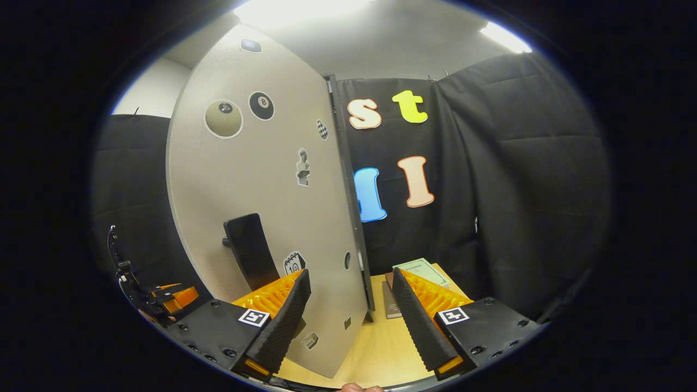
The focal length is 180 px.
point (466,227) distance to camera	0.805 meters
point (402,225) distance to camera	0.892 meters
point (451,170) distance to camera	0.835 meters
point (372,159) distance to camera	0.864 meters
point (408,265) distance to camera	0.725 meters
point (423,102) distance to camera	0.860 meters
